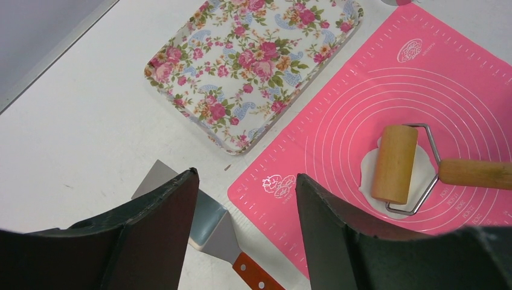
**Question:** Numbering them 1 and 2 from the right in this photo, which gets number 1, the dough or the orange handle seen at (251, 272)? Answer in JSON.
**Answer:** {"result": "the dough"}

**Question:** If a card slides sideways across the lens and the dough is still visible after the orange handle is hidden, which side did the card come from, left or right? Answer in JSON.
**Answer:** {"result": "left"}

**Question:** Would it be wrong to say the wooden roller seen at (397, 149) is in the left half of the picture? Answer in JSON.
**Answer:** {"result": "yes"}

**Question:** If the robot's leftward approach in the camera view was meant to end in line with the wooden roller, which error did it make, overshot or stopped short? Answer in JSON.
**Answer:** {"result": "overshot"}

